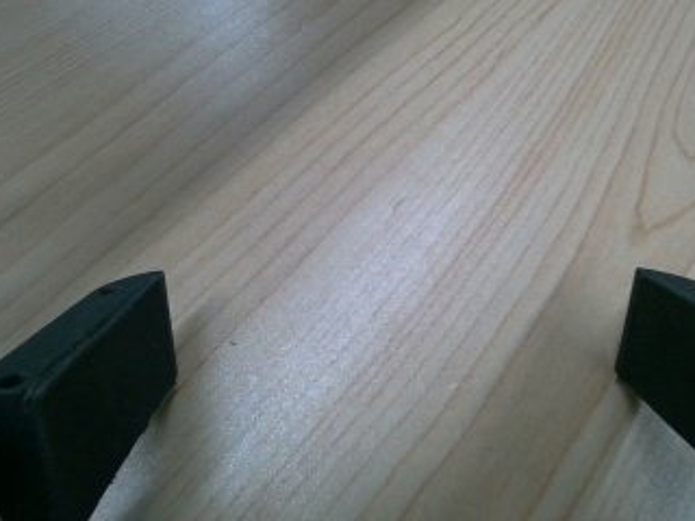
- i need the depth for point (322, 116)
Answer in a sentence.
- I'd estimate 13.8 cm.
- distance from point (509, 441) to point (83, 155)? Answer in a sentence.
- I'd say 13.2 cm.
- Tell me how far into the scene point (433, 233) sits, measured from the camera. Tell me briefly.
- Estimated at 11.9 cm.
- From the viewpoint of this shot, is point (439, 302) under 20 cm away? Answer yes or no.
- Yes.
- Is point (83, 155) at a shallower depth than point (509, 441)? Answer yes or no.
- No.
- distance from camera to point (583, 257)? Tell me briefly.
- Roughly 11.6 cm.
- Need depth of point (383, 400) from the camera. Answer in a sentence.
- It's about 10.0 cm away.
